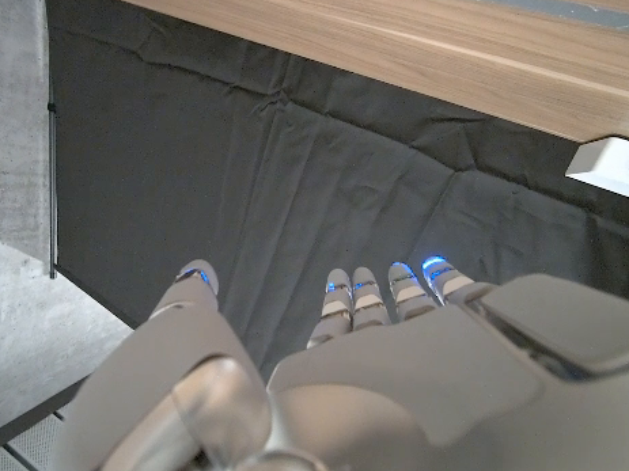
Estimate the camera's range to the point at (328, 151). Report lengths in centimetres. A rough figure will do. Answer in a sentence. In this image, the depth of the point at (328, 151) is roughly 67 centimetres.
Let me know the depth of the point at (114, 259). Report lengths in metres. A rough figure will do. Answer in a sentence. The range from the camera to the point at (114, 259) is 0.95 metres.
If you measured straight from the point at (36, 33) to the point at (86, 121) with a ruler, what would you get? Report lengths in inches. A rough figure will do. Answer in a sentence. The point at (36, 33) and the point at (86, 121) are 10 inches apart.
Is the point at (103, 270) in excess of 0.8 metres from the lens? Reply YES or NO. YES
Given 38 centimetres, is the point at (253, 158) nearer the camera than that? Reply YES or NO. NO
